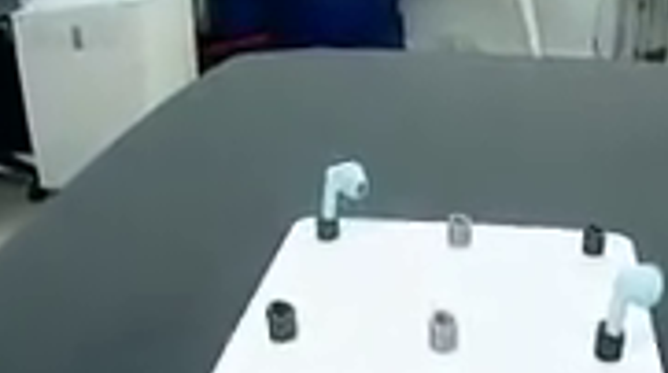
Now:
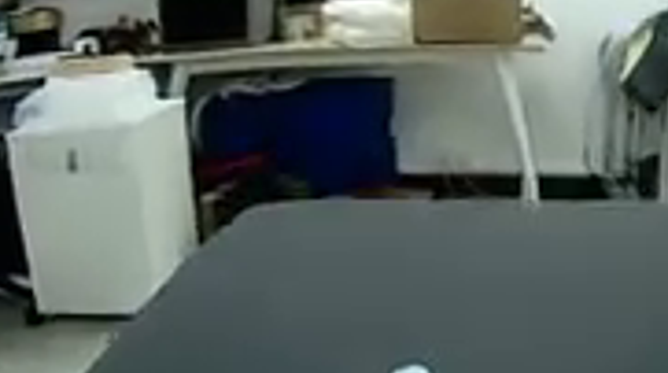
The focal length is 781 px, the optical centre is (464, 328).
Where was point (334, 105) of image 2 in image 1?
out of view
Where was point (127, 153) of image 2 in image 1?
[132, 29]
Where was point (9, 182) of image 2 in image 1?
[13, 60]
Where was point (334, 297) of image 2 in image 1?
[297, 126]
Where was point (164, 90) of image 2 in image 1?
out of view
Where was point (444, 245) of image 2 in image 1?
[414, 86]
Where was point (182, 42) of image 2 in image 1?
out of view
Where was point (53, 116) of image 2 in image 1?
out of view
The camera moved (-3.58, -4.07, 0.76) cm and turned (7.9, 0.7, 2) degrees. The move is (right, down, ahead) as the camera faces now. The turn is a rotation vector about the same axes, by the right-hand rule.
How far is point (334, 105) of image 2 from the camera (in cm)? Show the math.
In image 1: out of view, so can't triangulate
Depth ≈ 270.0 cm
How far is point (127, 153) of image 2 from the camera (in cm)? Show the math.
In image 1: (132, 29)
Lens distortion: too large to triangulate
Depth ≈ 197.5 cm
